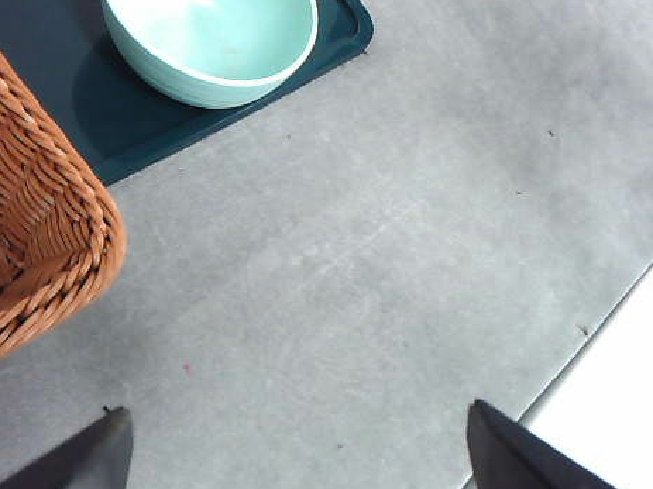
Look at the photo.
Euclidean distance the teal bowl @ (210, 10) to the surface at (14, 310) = 24.2cm
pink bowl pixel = not in frame
